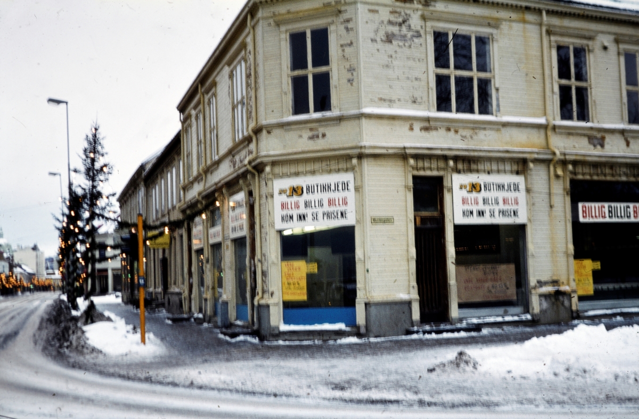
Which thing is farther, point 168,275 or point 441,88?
point 168,275

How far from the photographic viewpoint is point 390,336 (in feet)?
49.1

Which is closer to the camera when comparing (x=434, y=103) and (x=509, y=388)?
(x=509, y=388)

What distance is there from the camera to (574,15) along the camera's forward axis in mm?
17609

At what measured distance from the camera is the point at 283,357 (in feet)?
42.0

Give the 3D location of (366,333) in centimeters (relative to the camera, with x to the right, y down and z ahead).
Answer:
(107, 286, 1488)

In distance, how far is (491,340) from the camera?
13.7m

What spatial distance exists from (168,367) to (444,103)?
9.19m

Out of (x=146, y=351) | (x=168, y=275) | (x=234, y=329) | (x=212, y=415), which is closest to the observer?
(x=212, y=415)

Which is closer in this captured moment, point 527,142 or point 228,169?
point 527,142

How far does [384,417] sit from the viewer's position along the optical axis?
7.59 metres

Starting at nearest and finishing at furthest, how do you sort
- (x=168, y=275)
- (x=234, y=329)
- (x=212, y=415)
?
1. (x=212, y=415)
2. (x=234, y=329)
3. (x=168, y=275)

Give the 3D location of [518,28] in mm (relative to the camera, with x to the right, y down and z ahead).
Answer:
(5239, -4776, 17062)

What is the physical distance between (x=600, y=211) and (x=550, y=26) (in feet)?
17.1

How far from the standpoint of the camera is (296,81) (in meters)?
16.0

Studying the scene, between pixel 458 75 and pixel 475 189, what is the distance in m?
2.95

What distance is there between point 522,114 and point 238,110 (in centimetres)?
792

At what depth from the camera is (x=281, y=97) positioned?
15992mm

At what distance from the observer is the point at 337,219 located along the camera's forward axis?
15.4 metres

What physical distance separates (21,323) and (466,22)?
2171 cm

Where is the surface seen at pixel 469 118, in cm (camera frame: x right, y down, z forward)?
(376, -228, 1623)

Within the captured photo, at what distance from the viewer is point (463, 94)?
54.2ft

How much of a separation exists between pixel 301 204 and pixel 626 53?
10.5m
